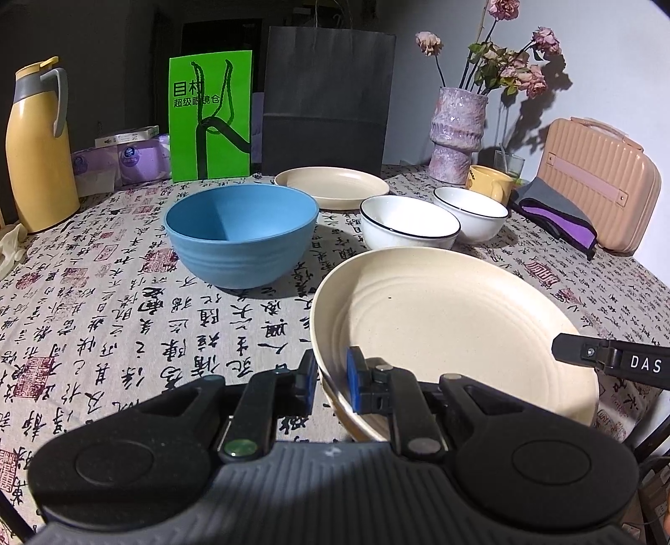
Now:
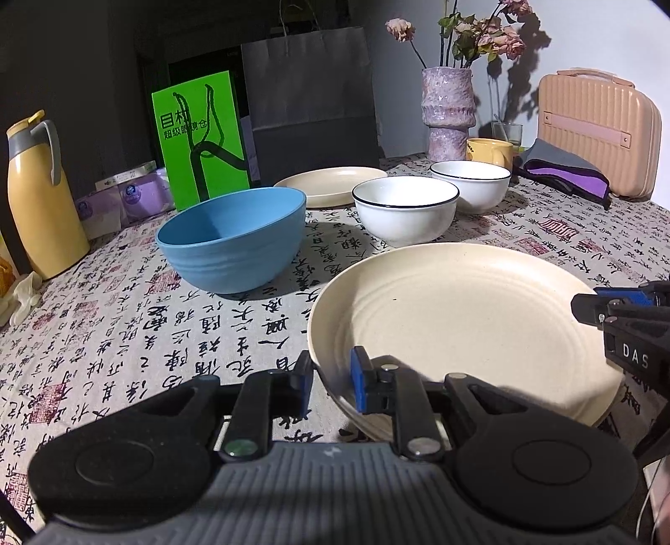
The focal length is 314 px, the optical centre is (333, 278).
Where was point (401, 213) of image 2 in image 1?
[404, 239]
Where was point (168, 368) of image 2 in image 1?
[166, 358]
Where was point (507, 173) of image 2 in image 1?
[505, 211]
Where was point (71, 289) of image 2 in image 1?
[58, 249]
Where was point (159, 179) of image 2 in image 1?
[160, 146]
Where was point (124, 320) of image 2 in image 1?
[117, 296]
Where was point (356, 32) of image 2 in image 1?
[386, 39]
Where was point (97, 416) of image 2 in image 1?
[91, 399]
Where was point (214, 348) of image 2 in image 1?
[213, 344]
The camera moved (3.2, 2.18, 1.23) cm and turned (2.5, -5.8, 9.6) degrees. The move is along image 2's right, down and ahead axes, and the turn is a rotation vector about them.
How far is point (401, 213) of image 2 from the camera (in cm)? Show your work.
In image 1: (404, 239)
Lens distortion: small
Without the rotation = (404, 239) rotated by (-2.5, 5.8, -9.6) degrees = (431, 238)
Disparity in x = 431 - 401 = 30 px
Pixels from centre = 431 - 333 = 98 px
Depth = (focal length × move right - pixels from centre × move ahead) / disparity = (314 × 3.2 - 98 × 1.23) / 30 = (1004.8 - 120.54) / 30 = 884.26 / 30 = 29.5 cm
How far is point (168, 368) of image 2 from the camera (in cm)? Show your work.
In image 1: (166, 358)
Lens distortion: too large to triangulate
Depth by eye ≈ 21.5 cm
